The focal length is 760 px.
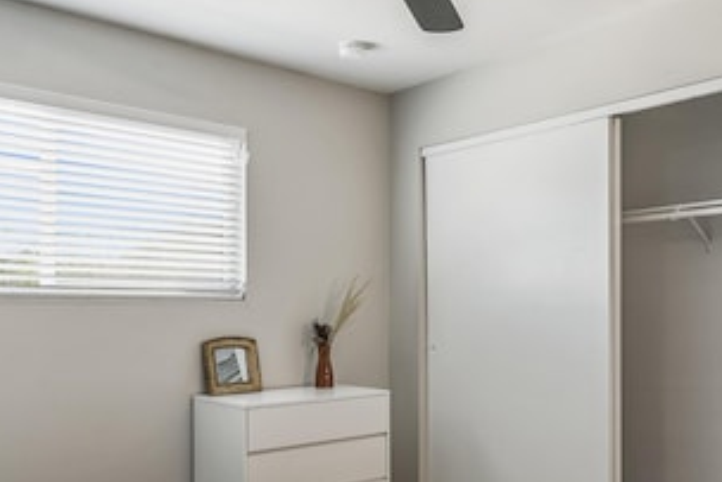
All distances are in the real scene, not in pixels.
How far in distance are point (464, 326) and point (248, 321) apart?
3.79ft

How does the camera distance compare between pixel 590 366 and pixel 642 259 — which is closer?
pixel 590 366

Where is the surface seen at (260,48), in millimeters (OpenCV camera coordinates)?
(-483, -941, 3932)

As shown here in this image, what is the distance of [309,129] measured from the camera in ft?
14.2

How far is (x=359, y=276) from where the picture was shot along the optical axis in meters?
4.44

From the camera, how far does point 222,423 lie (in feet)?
11.5

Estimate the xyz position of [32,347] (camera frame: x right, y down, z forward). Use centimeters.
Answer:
(-136, 46, 329)

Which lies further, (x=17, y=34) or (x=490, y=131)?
(x=490, y=131)

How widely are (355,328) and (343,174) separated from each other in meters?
0.89

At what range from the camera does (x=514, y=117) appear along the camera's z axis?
3.89m

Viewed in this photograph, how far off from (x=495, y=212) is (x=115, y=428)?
2.13 meters

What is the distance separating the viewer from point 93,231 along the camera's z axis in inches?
140

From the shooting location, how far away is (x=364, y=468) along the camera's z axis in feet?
12.3

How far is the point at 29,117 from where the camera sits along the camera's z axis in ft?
11.2

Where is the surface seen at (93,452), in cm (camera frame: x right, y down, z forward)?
(-117, 94, 341)

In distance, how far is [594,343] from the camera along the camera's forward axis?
3.41 metres

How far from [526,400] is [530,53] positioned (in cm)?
174

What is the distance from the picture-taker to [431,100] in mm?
4396

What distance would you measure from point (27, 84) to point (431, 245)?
2.14 metres

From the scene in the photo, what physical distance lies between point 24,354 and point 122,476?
699 millimetres
